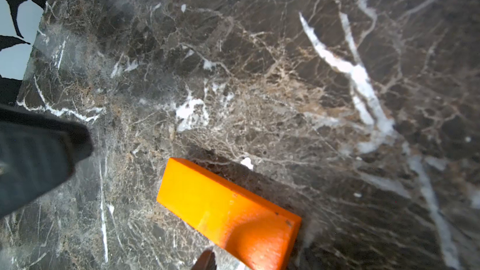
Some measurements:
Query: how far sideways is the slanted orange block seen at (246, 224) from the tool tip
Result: Left: 0.005 m
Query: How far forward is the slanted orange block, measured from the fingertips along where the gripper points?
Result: 0.008 m
